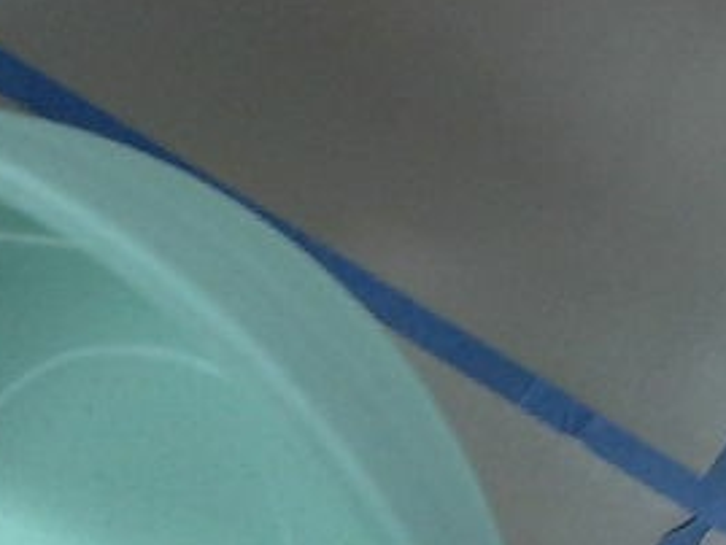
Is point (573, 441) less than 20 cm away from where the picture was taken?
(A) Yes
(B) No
(B) No
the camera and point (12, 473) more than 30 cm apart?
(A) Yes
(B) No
(B) No
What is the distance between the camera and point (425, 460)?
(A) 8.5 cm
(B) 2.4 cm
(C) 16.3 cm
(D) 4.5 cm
(C) 16.3 cm
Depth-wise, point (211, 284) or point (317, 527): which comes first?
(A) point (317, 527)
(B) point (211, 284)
(B) point (211, 284)
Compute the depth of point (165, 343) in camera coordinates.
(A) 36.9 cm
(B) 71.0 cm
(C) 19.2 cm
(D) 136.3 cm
(C) 19.2 cm
